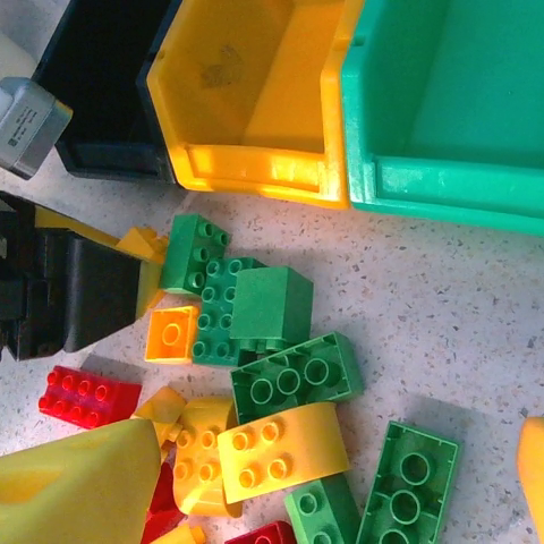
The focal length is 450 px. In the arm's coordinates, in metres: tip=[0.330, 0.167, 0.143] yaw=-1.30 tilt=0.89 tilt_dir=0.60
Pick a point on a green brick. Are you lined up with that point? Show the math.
Green brick: at (322, 509)
Where the gripper would land if lowered vertically: (434, 444)
Gap right in the picture ≈ -0.049 m
Gap up in the picture ≈ -0.027 m
Picture right, in the arm's axes = (cos(yaw), sin(yaw)) = (cos(-1.30), sin(-1.30)) = (0.267, -0.964)
Picture up, in the arm's axes = (-sin(yaw), cos(yaw)) = (0.964, 0.267)
Move = gap right * picture right + gap up * picture up = -0.049 * (0.267, -0.964) + (-0.027) * (0.964, 0.267) = (-0.039, 0.040) m
Goal = tip + move = (0.330, 0.167) + (-0.039, 0.040) = (0.291, 0.207) m
Length of the move = sqrt((-0.039)^2 + 0.040^2) = 0.056 m
Lined up (within 0.02 m)? 0.056 >= 0.02, so no
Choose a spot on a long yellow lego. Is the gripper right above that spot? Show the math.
Long yellow lego: at (289, 448)
Where the gripper would land if lowered vertically: (434, 444)
Gap right in the picture ≈ -0.060 m
Gap up in the picture ≈ -0.002 m
Picture right, in the arm's axes = (cos(yaw), sin(yaw)) = (cos(-1.30), sin(-1.30)) = (0.267, -0.964)
Picture up, in the arm's axes = (-sin(yaw), cos(yaw)) = (0.964, 0.267)
Move = gap right * picture right + gap up * picture up = -0.060 * (0.267, -0.964) + (-0.002) * (0.964, 0.267) = (-0.018, 0.057) m
Goal = tip + move = (0.330, 0.167) + (-0.018, 0.057) = (0.312, 0.224) m
Length of the move = sqrt((-0.018)^2 + 0.057^2) = 0.060 m
Lined up (within 0.02 m)? 0.060 >= 0.02, so no
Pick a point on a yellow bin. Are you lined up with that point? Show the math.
Yellow bin: at (244, 78)
Where the gripper would land if lowered vertically: (434, 444)
Gap right in the picture ≈ -0.106 m
Gap up in the picture ≈ 0.233 m
Picture right, in the arm's axes = (cos(yaw), sin(yaw)) = (cos(-1.30), sin(-1.30)) = (0.267, -0.964)
Picture up, in the arm's axes = (-sin(yaw), cos(yaw)) = (0.964, 0.267)
Move = gap right * picture right + gap up * picture up = -0.106 * (0.267, -0.964) + 0.233 * (0.964, 0.267) = (0.196, 0.164) m
Goal = tip + move = (0.330, 0.167) + (0.196, 0.164) = (0.526, 0.331) m
Length of the move = sqrt(0.196^2 + 0.164^2) = 0.256 m
Lined up (within 0.02 m)? 0.256 >= 0.02, so no
